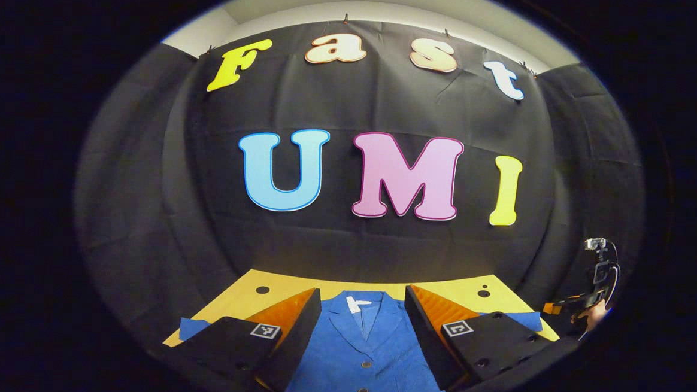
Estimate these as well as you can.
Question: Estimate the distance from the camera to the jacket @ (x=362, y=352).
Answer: about 30.7 centimetres

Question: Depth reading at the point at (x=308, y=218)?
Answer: about 66.1 centimetres

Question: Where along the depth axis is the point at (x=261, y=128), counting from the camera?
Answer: about 60.3 centimetres

